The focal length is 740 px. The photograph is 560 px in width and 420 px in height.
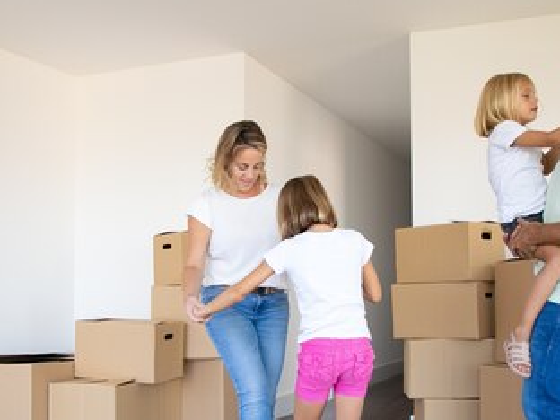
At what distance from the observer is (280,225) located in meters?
2.02

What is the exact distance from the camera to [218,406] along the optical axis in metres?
3.59

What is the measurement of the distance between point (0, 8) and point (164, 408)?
211cm

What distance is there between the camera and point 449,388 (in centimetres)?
329

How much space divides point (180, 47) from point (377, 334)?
348cm

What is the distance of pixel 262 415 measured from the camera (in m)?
2.27

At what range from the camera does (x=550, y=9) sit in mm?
3757

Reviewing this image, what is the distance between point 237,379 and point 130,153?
2.68m

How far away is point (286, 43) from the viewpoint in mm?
4290

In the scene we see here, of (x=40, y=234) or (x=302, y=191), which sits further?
(x=40, y=234)

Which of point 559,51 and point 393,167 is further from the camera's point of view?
point 393,167

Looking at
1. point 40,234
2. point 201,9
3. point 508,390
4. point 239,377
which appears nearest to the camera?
point 239,377

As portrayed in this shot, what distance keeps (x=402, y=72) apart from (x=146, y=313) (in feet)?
7.36

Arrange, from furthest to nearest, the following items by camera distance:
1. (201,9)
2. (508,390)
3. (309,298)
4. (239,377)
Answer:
(201,9)
(508,390)
(239,377)
(309,298)

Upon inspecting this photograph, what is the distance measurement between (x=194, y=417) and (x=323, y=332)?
198 cm

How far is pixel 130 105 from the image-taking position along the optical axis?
471cm

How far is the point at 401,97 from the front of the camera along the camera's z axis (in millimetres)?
5492

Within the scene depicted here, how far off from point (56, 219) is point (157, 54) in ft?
3.91

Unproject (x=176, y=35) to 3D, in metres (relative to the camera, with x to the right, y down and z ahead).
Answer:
(-0.56, -0.94, 4.11)

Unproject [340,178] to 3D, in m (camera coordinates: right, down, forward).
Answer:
(0.50, -0.25, 6.12)

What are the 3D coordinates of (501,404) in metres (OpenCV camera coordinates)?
(0.91, 0.80, 2.97)

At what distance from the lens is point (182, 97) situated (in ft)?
14.9
